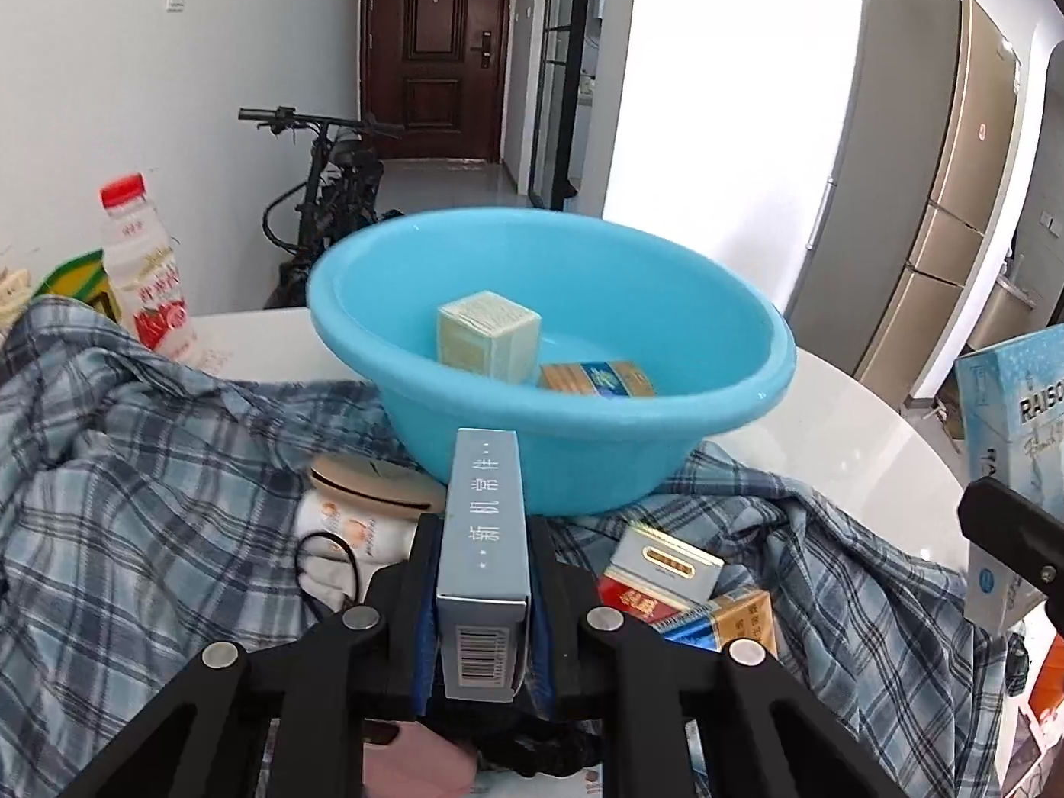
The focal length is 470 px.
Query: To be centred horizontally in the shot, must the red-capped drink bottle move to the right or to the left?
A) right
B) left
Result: A
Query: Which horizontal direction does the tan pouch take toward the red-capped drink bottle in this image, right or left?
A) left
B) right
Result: A
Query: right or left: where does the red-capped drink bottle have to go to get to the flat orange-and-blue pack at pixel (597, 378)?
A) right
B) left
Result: A
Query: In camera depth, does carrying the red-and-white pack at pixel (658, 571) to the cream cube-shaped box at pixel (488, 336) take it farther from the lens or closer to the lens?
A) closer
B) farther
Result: B
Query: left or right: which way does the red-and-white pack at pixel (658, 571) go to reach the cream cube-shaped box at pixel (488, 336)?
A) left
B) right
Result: A
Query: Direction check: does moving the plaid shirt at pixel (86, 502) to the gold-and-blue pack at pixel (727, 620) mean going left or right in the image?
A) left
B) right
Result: B
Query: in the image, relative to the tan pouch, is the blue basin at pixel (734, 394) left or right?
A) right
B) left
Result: A
